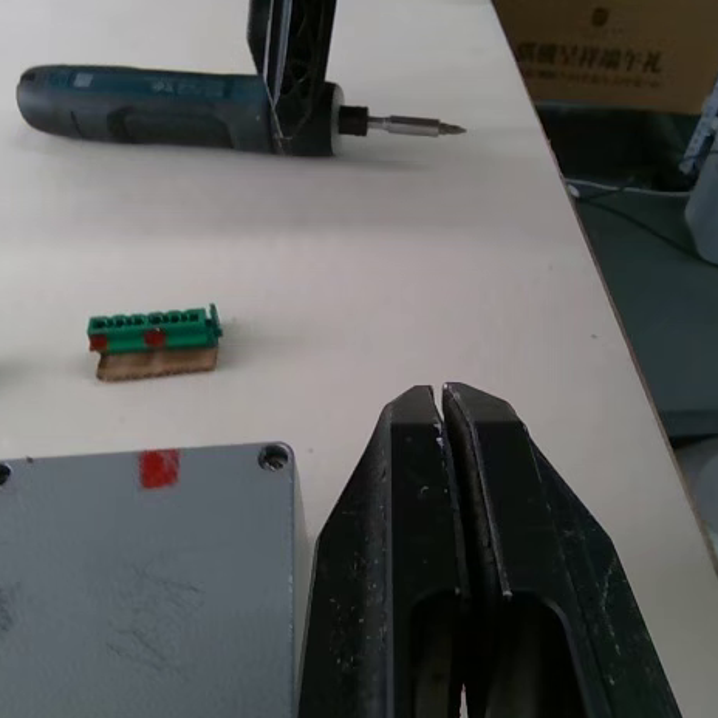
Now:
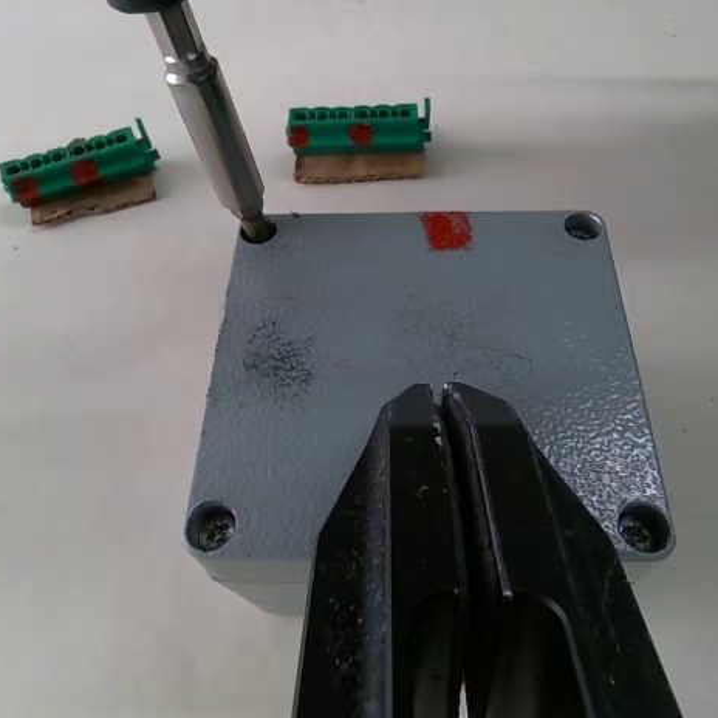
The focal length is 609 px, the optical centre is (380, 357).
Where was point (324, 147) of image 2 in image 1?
[122, 350]
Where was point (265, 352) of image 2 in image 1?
out of view
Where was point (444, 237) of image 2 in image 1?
[155, 475]
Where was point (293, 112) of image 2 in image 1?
[93, 320]
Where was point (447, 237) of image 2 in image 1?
[157, 475]
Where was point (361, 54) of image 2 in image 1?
[175, 252]
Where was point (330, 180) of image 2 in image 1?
[130, 377]
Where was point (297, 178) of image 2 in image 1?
[100, 377]
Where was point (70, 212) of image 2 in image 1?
out of view
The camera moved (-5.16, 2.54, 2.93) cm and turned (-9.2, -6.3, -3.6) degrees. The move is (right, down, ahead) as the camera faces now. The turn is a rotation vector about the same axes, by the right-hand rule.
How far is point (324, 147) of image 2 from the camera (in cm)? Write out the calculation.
Same point in image 1: (122, 350)
Lens distortion: small
Corrected for the turn = (122, 350) rotated by (9.2, 6.3, 3.6) degrees = (198, 239)
Disparity in x = 198 - 324 = -126 px
Pixels from centre = 198 - 380 = -182 px
Depth = (focal length * move right - pixels from centre * move ahead) / disparity = (609 * (-5.16) - (-182) * 2.93) / (-126) = (-3142.44 - (-533.26)) / (-126) = -2609.18 / (-126) = 20.7 cm
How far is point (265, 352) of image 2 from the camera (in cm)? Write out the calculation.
Same point in image 1: out of view, so can't triangulate
Depth: about 11.1 cm
